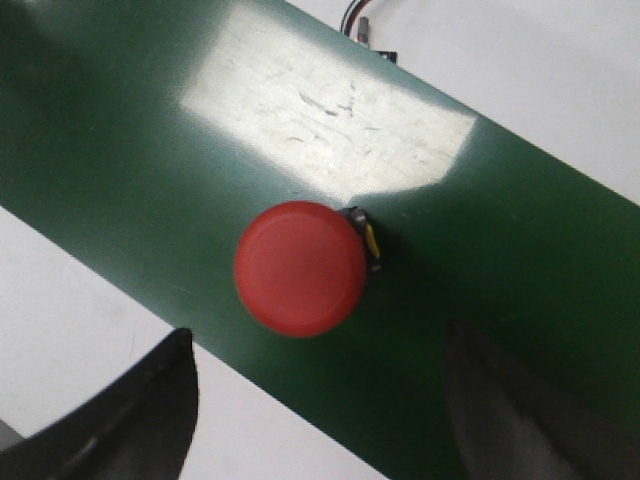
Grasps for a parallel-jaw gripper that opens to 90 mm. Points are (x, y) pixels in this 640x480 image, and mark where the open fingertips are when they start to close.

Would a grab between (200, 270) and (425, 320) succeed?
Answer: Yes

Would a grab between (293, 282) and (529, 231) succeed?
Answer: No

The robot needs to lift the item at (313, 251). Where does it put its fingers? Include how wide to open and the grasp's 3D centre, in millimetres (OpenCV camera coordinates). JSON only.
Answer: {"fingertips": [[273, 180], [356, 343]], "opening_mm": 60, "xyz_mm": [-1, 11, 162]}

